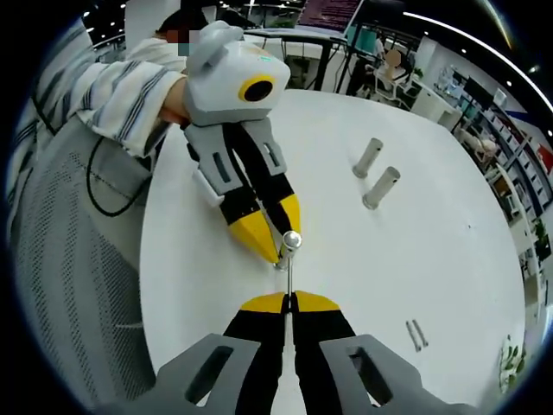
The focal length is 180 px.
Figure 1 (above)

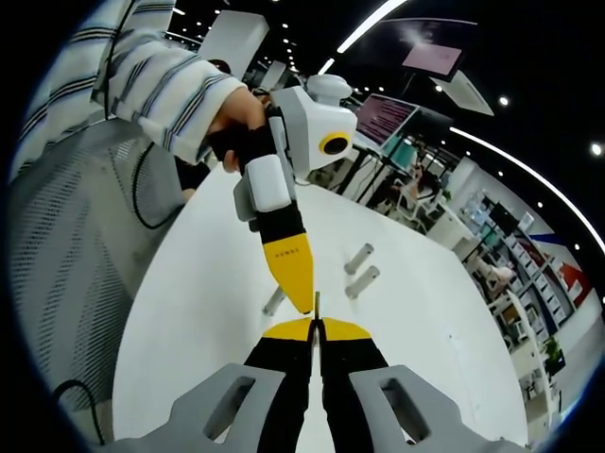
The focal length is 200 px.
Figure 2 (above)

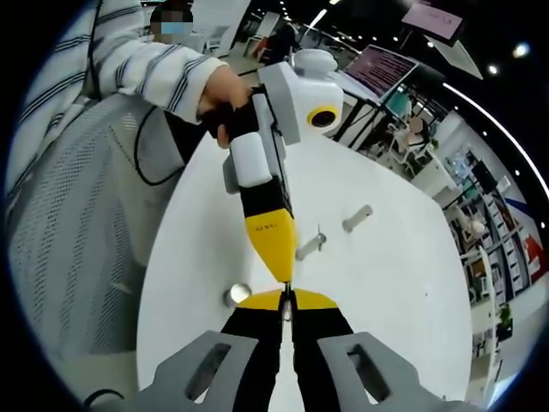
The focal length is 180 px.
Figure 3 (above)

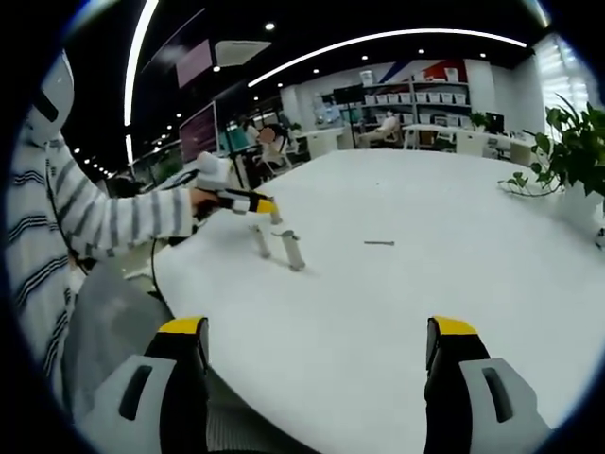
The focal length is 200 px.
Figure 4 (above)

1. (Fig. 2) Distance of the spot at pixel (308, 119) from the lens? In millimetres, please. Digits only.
130
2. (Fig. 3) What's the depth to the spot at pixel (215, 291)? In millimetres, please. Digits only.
191
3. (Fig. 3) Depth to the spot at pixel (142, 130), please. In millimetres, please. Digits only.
169
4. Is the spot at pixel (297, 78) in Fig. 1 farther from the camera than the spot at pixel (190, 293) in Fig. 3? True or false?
true
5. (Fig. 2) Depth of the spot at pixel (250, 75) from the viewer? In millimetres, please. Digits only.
3824
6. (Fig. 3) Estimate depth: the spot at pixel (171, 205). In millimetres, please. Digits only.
226
